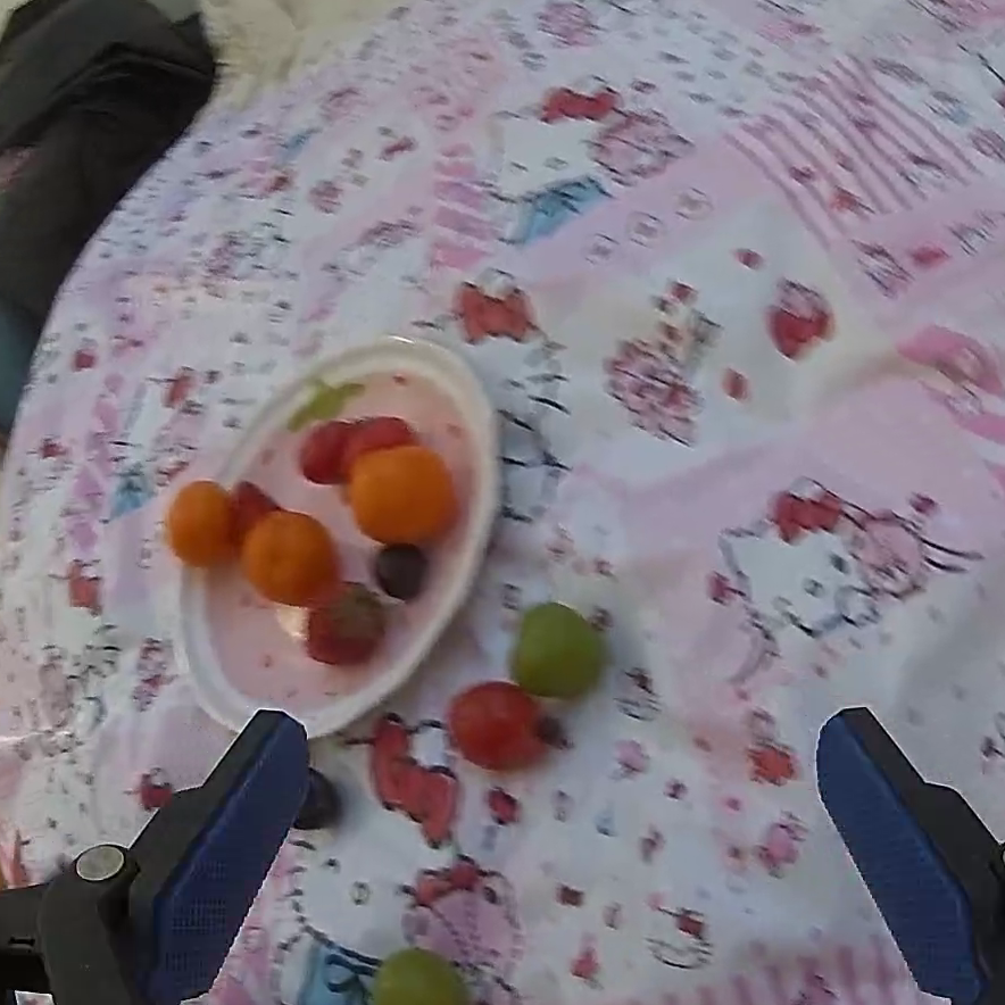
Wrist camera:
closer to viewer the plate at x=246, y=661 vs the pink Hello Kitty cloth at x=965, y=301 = the pink Hello Kitty cloth
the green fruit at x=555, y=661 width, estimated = 2.9 centimeters
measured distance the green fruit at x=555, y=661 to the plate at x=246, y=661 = 17.9 centimeters
